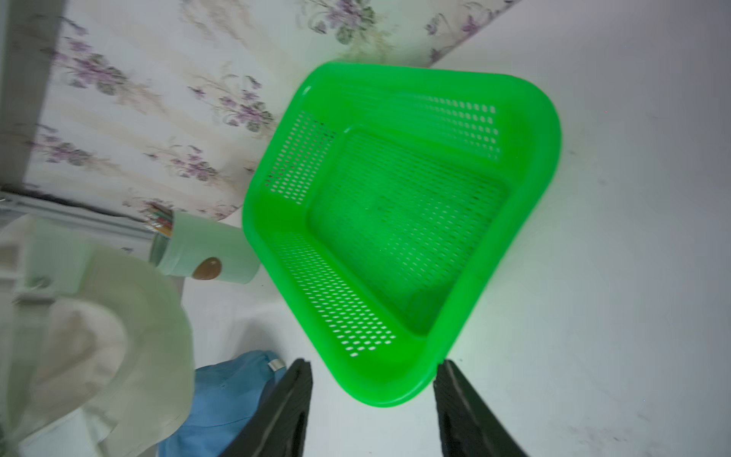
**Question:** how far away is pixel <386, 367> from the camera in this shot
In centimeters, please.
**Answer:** 22 centimeters

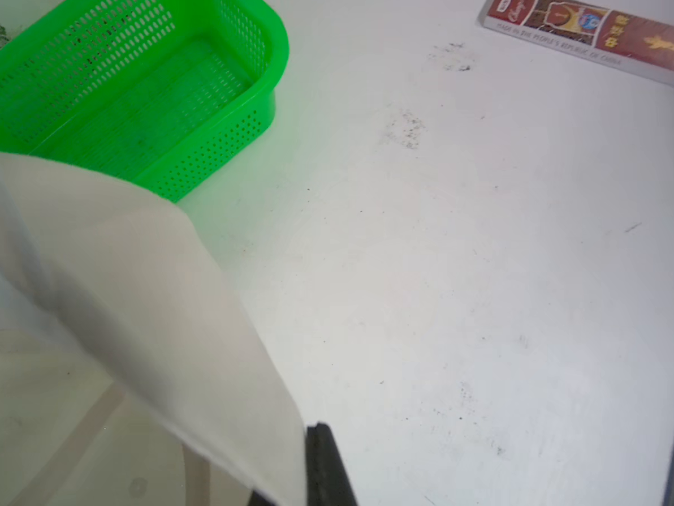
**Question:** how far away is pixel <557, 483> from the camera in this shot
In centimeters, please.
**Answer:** 31 centimeters

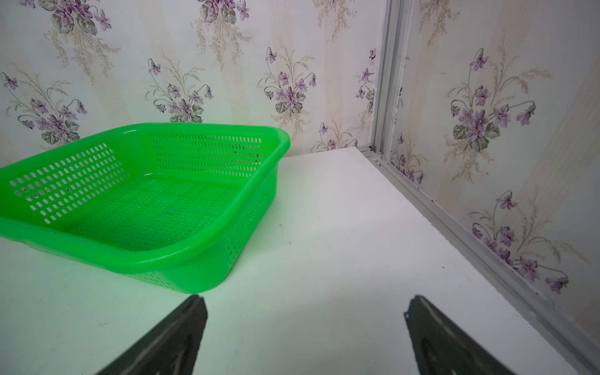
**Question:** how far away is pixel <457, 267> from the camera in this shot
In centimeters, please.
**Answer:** 24 centimeters

